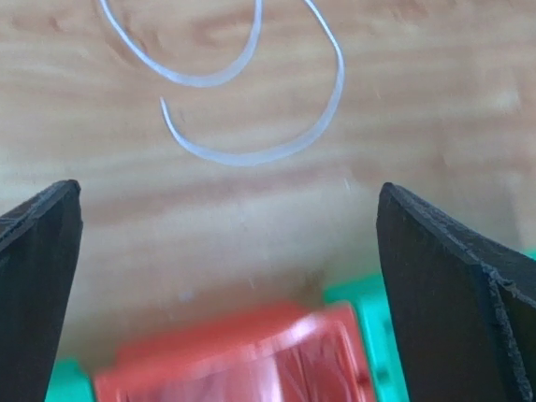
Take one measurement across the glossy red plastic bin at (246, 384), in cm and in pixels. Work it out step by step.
Physical size ≈ 12.3 cm
Opposite edges: (94, 379), (369, 379)
Apparent size = 369 − 94 = 275 px
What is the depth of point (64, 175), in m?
0.335
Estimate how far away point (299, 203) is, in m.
0.361
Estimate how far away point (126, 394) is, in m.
0.257
